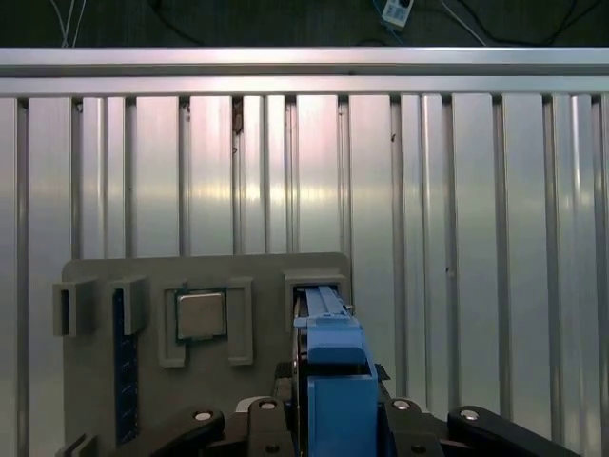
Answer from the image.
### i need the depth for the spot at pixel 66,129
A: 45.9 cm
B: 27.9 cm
B

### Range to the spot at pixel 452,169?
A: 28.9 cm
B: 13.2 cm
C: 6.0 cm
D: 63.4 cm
A

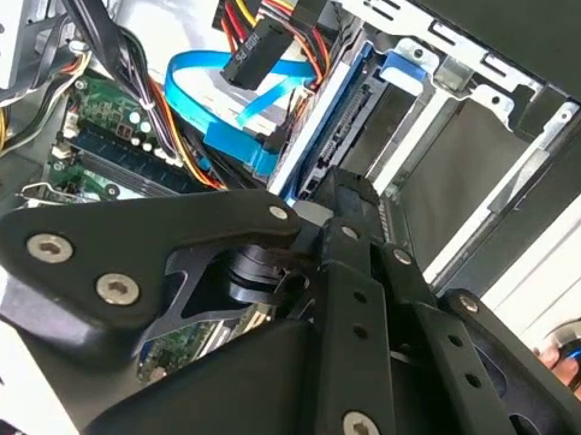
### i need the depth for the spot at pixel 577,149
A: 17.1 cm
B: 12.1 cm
A

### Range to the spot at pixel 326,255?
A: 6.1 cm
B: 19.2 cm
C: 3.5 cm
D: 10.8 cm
D

